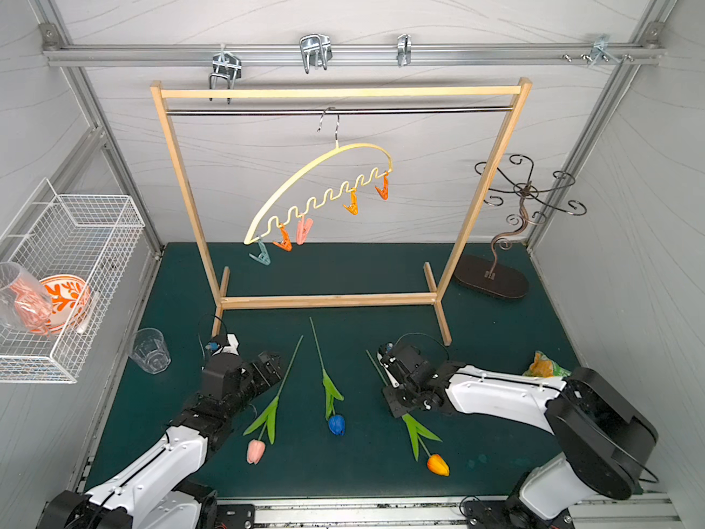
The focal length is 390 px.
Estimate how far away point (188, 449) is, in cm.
57.1
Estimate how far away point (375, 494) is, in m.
0.789
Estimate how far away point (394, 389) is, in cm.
82.0
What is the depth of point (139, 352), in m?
0.951
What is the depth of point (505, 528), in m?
0.743
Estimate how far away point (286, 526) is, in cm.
76.6
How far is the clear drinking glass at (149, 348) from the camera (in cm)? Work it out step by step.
Endpoints: (149, 326), (149, 371)
True span ≈ 11.0 cm
Span in the image = 371 - 326 = 45 px
Distance = focal length × true span / span in the image = 390 × 11.0 / 45 = 95.3 cm
